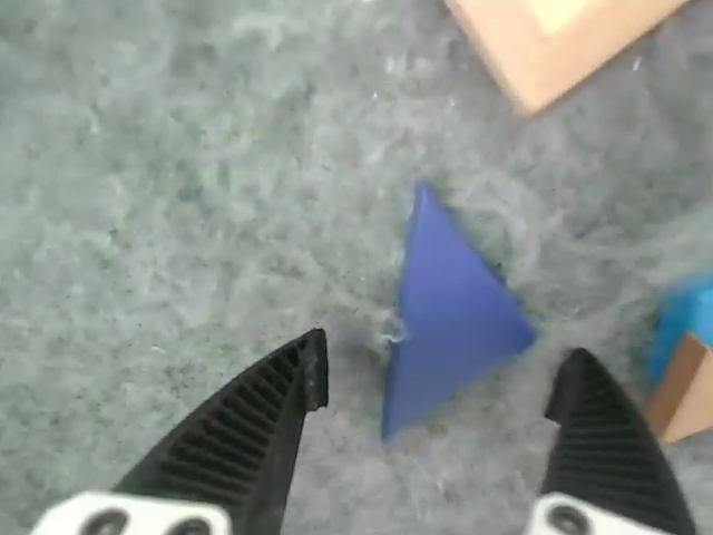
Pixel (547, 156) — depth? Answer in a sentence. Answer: The estimated depth of pixel (547, 156) from the camera is 0.115 m.
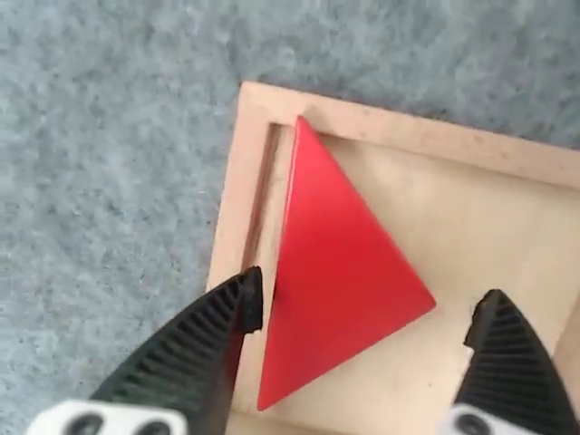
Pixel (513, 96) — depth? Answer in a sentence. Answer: The estimated depth of pixel (513, 96) from the camera is 0.121 m.
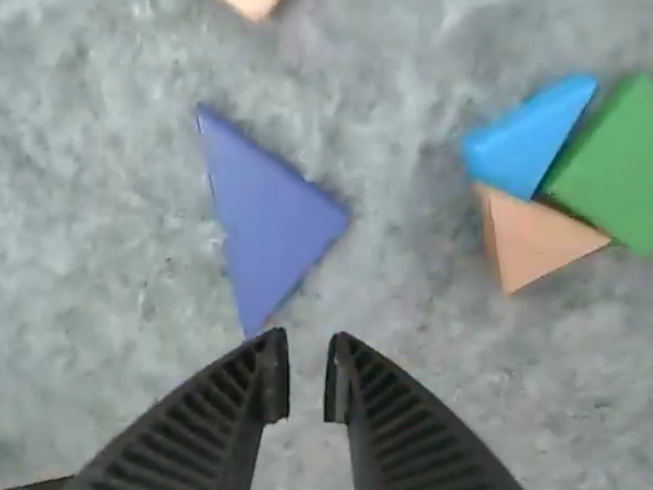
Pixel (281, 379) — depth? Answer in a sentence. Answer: The estimated depth of pixel (281, 379) from the camera is 0.118 m.
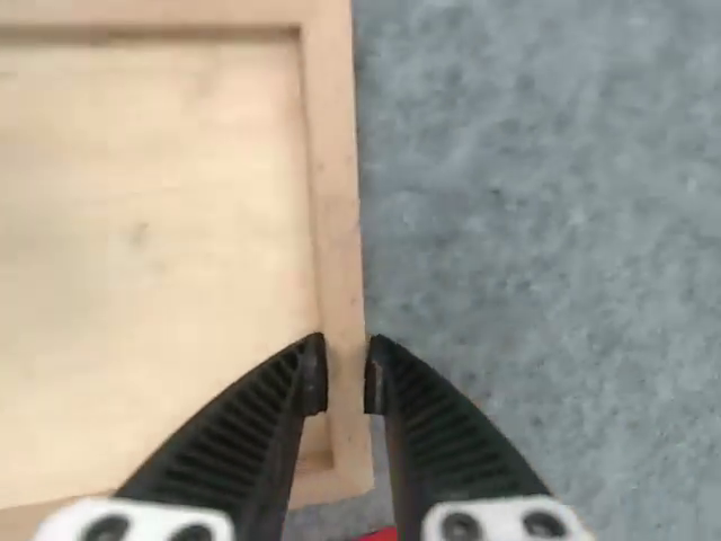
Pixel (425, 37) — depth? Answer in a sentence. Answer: The estimated depth of pixel (425, 37) from the camera is 0.125 m.
